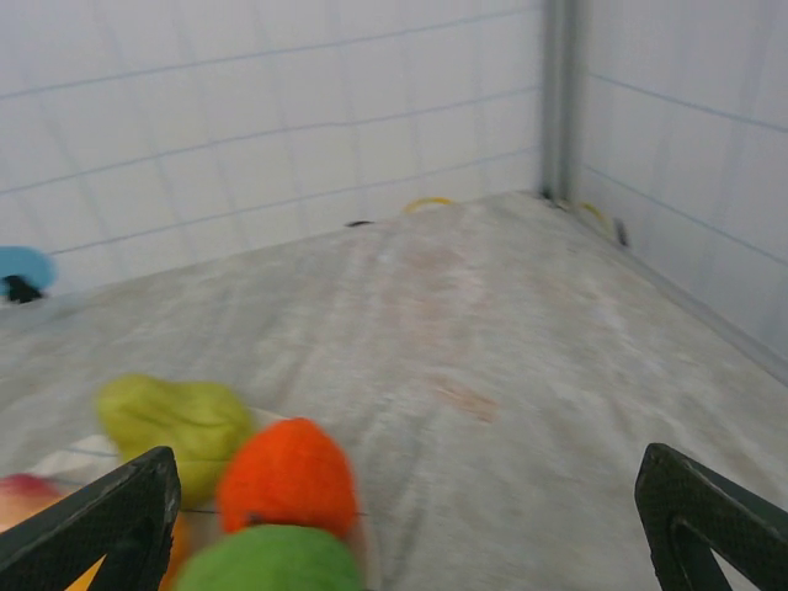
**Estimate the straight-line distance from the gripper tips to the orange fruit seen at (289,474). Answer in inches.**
4.9in

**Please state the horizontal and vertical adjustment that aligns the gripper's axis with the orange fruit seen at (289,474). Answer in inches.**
1.9in left, 3.3in down

